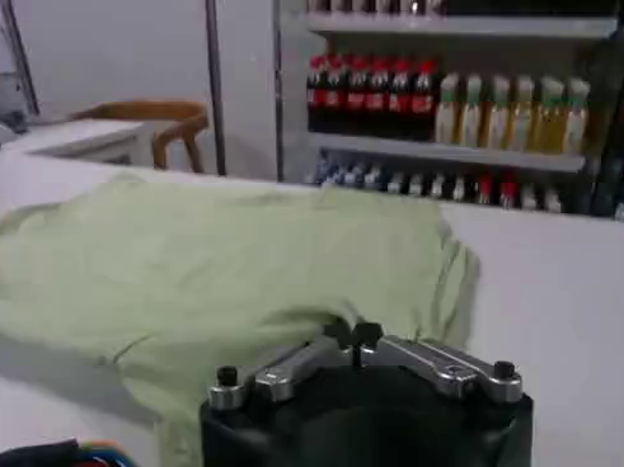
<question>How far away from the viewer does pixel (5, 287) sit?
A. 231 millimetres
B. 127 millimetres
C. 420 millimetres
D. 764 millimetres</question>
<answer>C</answer>
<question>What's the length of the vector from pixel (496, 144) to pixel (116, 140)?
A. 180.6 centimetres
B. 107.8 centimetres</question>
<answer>B</answer>
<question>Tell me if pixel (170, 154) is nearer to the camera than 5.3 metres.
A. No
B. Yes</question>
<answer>B</answer>
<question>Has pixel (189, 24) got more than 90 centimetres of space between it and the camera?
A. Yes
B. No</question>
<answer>A</answer>
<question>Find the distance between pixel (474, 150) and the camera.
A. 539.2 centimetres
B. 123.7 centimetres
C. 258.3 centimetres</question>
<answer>B</answer>
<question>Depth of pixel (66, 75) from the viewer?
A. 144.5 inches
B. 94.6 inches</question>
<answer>B</answer>
